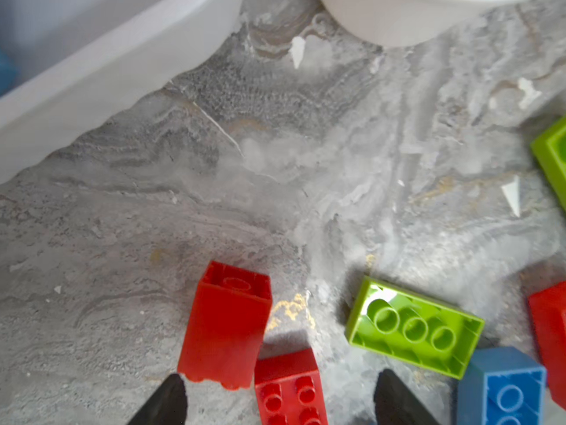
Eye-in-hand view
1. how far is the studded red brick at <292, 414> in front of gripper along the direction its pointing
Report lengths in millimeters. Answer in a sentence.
The studded red brick at <292, 414> lies ahead of the gripper tips, along the gripper axis, by 26 mm.
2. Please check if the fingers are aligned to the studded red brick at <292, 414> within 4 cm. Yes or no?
no
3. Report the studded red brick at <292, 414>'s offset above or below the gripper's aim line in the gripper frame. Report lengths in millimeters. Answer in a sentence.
The up/down offset of the studded red brick at <292, 414> from the tool axis, in the end effector's frame, is 57 mm down.
